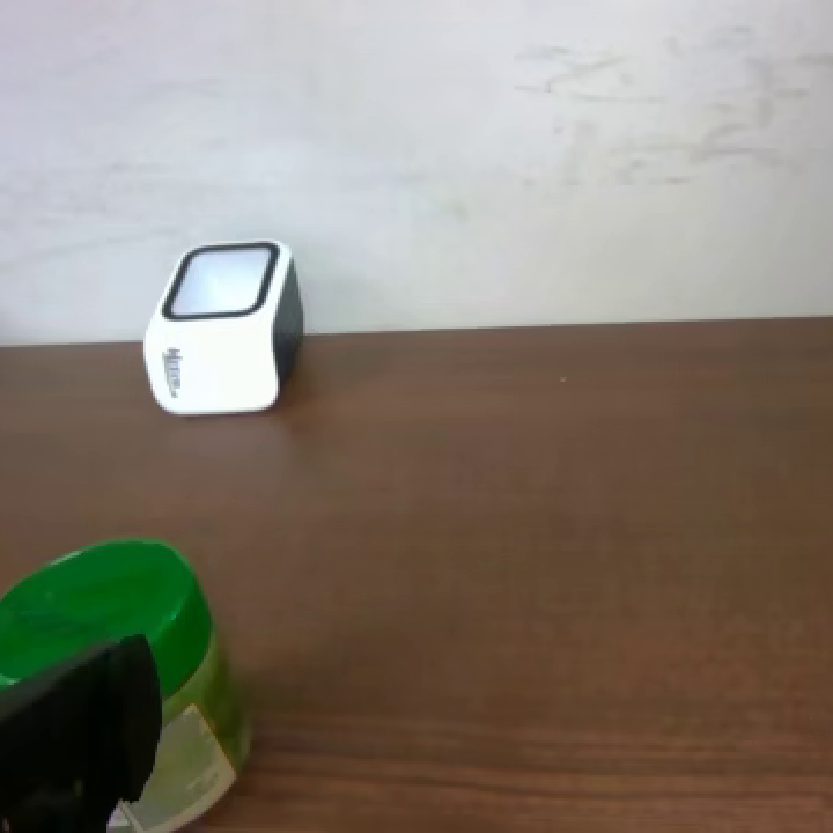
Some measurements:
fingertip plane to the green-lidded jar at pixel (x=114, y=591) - 125 millimetres
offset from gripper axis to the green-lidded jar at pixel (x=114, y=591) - left by 129 millimetres, down by 83 millimetres
